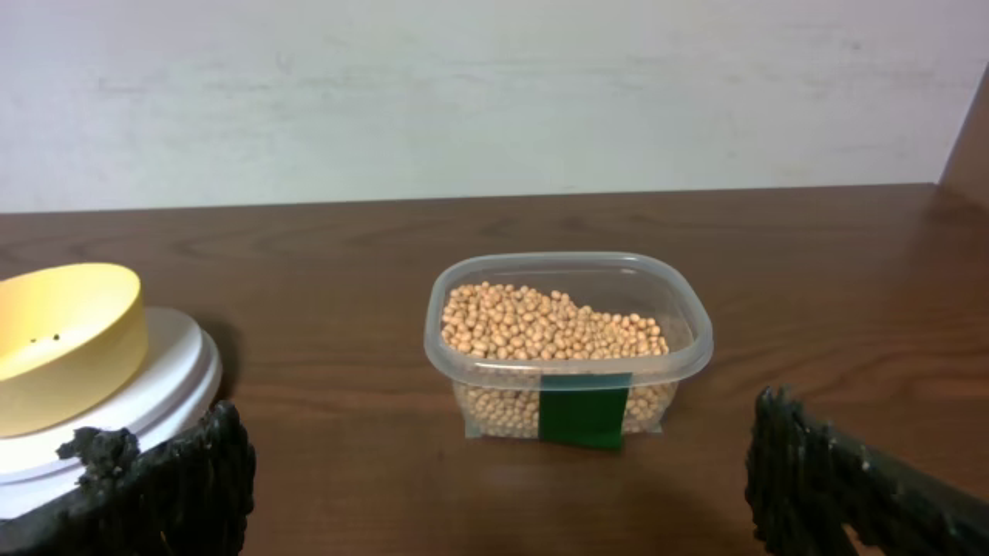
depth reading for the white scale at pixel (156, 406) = 28 cm.
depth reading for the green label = 27 cm.
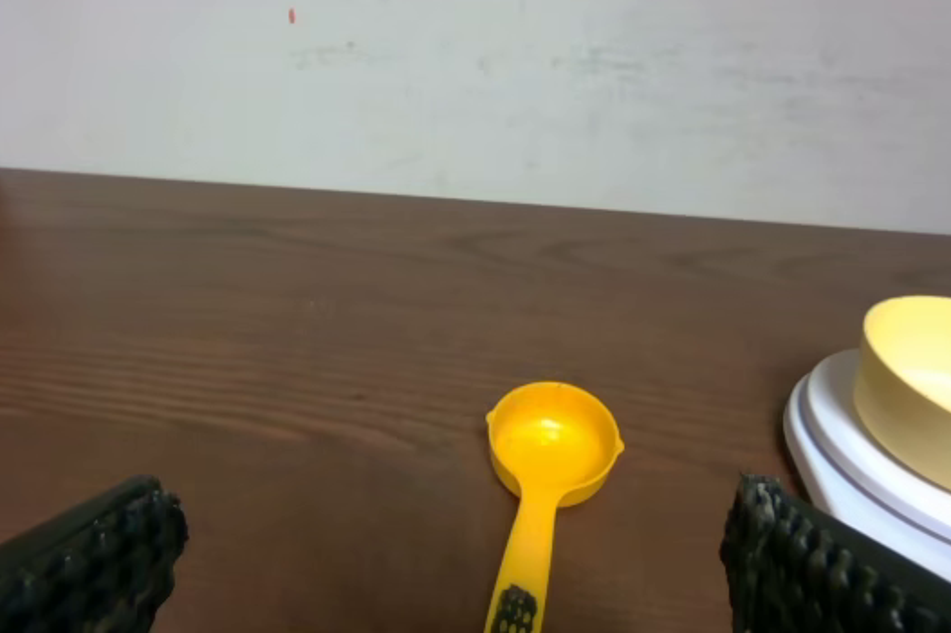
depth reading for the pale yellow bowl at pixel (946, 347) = 31 cm.
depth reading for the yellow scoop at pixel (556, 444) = 31 cm.
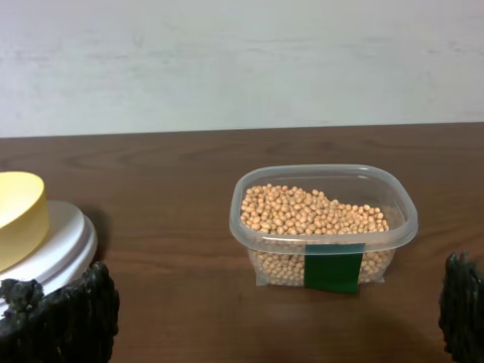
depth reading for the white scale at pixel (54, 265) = 28 cm.
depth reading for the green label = 27 cm.
